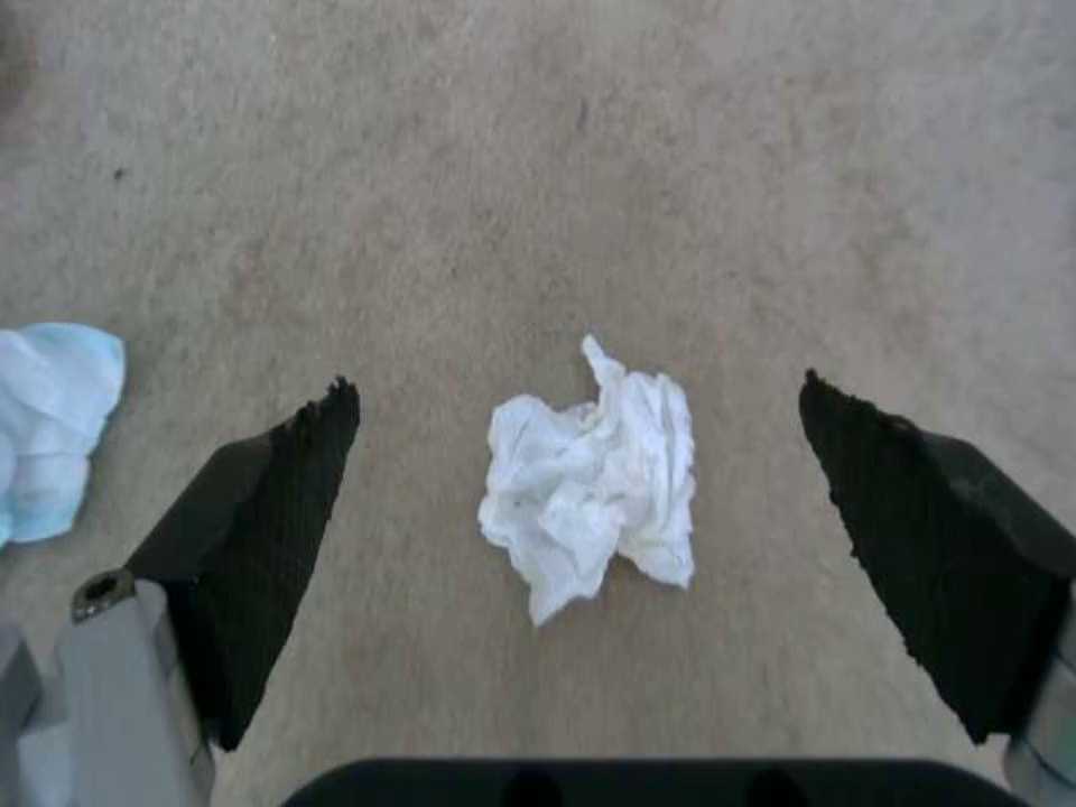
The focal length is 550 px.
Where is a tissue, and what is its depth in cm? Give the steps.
Location: (588, 488)
Endpoints: (480, 502), (694, 446)
Span in the image = sqrt((694 - 480)**2 + (502 - 446)**2) = 221 px
Actual span ~ 11.1 cm
Depth = focal length * actual span / span in the image = 550 * 11.1 / 221 = 27.6 cm
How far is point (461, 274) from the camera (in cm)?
32.8
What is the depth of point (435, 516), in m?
0.290
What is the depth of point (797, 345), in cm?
30.1
